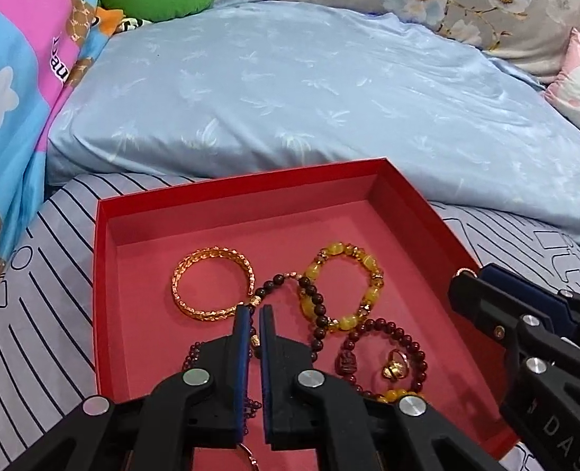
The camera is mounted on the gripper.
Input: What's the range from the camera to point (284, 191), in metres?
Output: Depth: 0.256 m.
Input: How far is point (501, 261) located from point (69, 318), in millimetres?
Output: approx 379 mm
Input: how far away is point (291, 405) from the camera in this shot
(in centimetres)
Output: Maybe 7.4 cm.
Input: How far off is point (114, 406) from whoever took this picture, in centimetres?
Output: About 6.4 cm.
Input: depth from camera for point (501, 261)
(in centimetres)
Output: Its depth is about 27.7 cm.
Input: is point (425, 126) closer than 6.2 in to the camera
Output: No.
